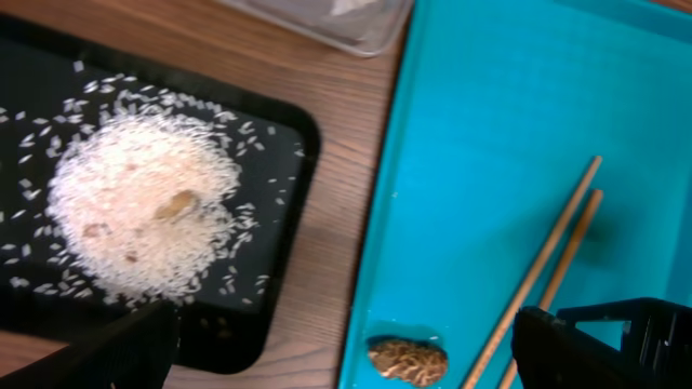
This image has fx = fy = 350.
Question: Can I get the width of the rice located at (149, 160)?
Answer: 12.6 cm

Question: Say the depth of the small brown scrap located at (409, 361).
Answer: 26.2 cm

